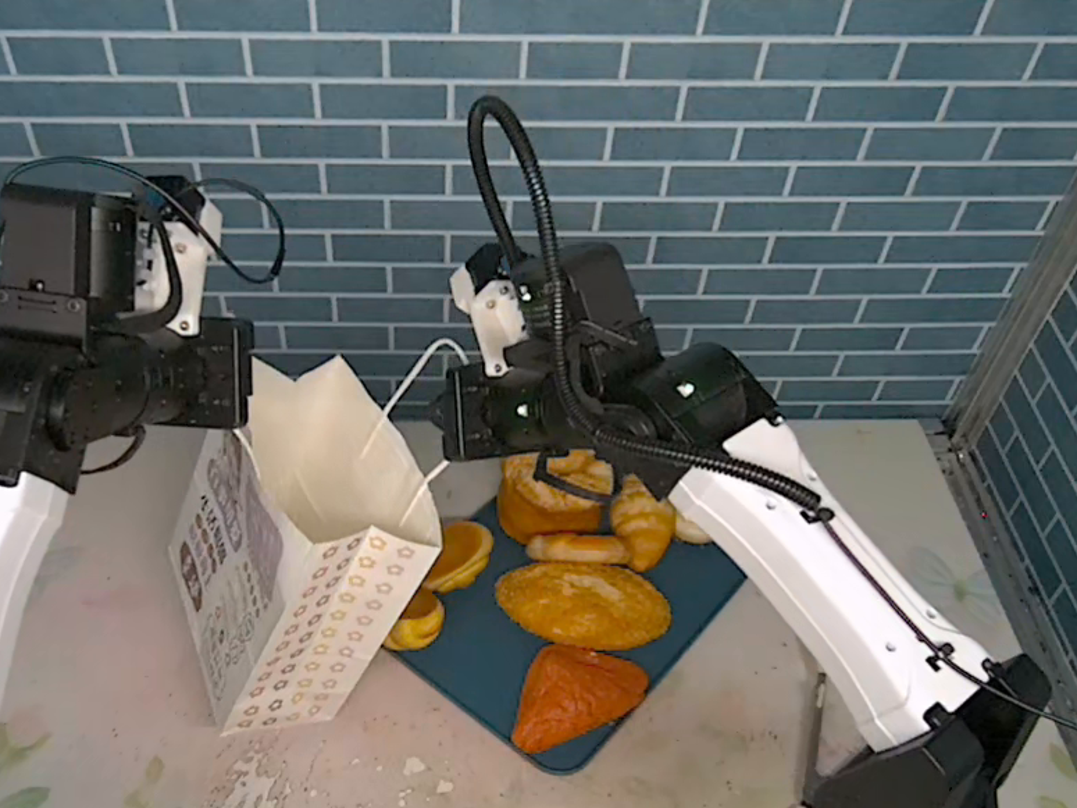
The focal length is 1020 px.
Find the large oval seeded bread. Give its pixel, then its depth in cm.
(541, 600), 101.8 cm
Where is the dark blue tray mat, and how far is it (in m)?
(535, 652), 1.016 m
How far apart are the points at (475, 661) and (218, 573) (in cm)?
27.7
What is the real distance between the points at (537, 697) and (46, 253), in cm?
62.6
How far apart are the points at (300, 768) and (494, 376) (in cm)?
44.7
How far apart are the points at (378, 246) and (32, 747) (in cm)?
61.0
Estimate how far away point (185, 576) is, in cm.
97.7
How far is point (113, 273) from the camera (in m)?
0.528
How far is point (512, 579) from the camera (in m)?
1.054
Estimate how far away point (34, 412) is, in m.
0.451
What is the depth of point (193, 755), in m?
0.970
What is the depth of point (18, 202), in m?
0.495
